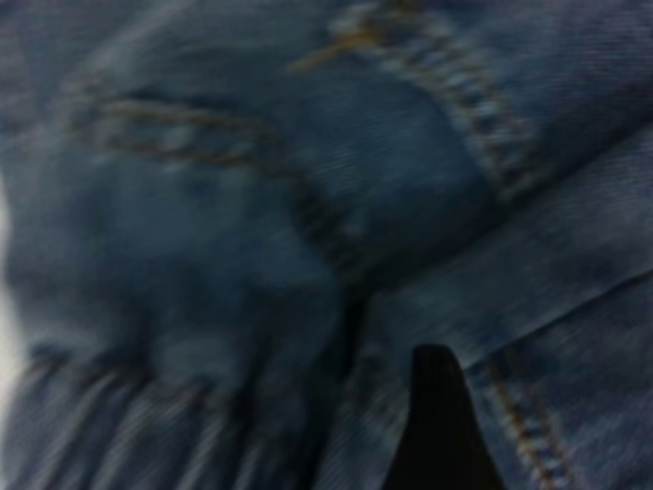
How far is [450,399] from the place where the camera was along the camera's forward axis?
0.338ft

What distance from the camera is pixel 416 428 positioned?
0.095 metres

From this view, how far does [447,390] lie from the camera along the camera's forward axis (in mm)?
106
